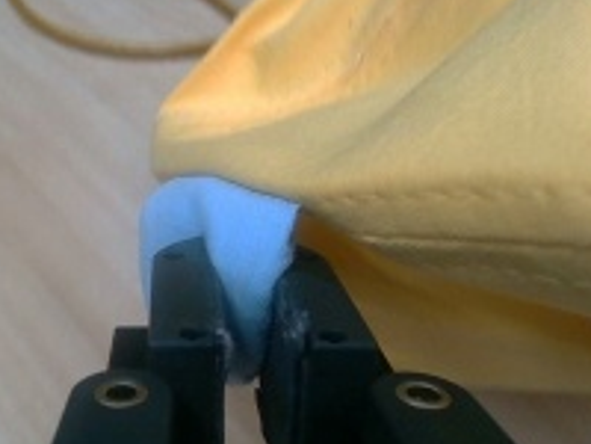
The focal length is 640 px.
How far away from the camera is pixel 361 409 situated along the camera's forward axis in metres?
0.08

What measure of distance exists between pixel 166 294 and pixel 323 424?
0.090 ft

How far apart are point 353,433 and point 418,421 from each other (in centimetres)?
1.3

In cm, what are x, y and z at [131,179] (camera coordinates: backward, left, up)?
(-22.9, 6.0, 1.6)

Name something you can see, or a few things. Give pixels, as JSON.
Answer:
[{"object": "yellow hat", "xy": [518, 105]}]

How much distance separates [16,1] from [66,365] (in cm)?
19.6

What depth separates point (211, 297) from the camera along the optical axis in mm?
88

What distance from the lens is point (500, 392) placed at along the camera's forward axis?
0.632ft

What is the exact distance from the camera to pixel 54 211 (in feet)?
0.70

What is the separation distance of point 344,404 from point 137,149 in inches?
7.07

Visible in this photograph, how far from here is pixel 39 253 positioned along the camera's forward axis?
202mm

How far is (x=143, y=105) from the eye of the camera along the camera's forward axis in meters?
0.26

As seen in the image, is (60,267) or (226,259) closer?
(226,259)

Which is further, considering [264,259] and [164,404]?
[264,259]

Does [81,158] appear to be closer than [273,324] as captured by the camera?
No

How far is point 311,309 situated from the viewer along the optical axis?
87mm

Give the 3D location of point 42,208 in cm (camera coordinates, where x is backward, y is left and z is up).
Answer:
(-21.5, 8.8, 0.5)

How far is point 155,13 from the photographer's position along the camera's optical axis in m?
0.30
